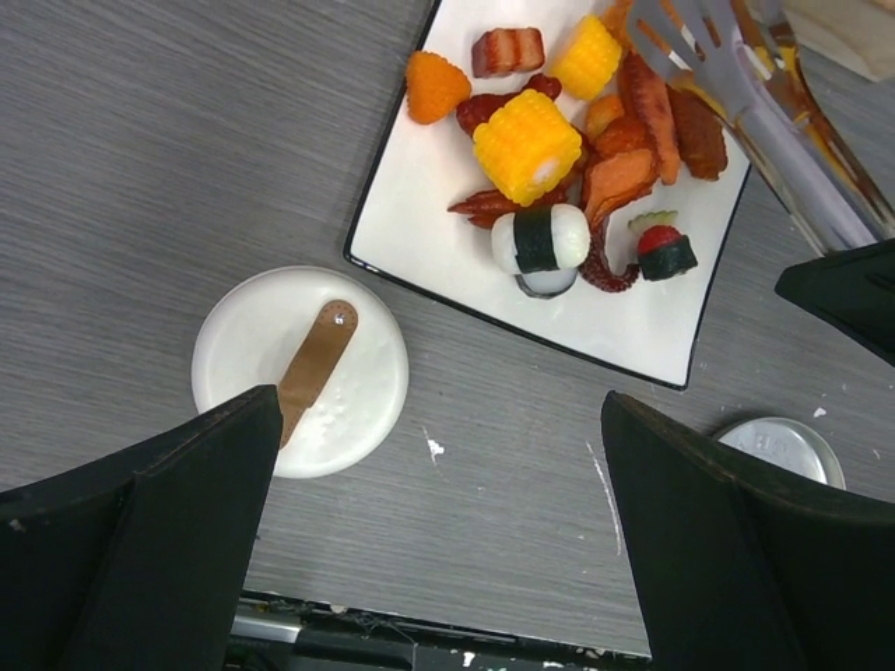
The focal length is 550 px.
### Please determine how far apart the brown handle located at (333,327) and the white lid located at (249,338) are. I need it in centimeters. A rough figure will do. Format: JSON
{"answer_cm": 4}

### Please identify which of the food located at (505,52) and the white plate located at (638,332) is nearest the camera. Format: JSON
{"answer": "food"}

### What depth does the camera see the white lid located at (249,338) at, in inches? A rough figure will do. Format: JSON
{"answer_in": 10}

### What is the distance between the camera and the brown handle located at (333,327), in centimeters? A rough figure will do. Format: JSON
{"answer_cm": 27}

